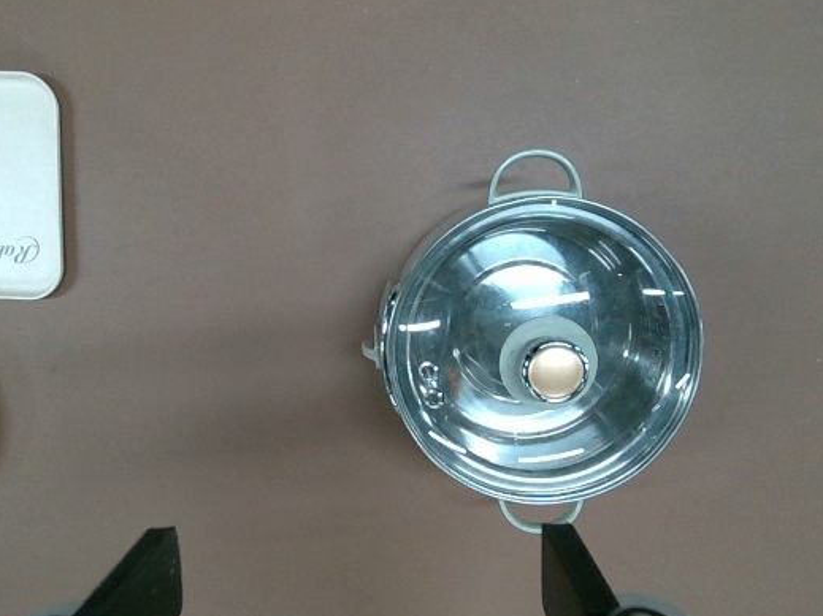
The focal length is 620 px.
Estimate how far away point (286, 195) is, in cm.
59.3
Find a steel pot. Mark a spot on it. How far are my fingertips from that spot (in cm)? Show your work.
Where the fingertips would meet: pixel (361, 536), depth ~ 16.4 cm
Steel pot: pixel (536, 342), depth ~ 43.0 cm
Forward = object depth - fingertip depth = 43.0 - 16.4 = 26.6 cm
Right of the fingertips ~ 10.5 cm
Down from the fingertips ~ -3.9 cm
Straight-line distance = sqrt(forward**2 + right**2 + down**2) = sqrt(26.6**2 + 10.5**2 + (-3.9)**2) = 28.9 cm
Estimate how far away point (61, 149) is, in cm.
59.6
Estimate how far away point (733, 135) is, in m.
0.566
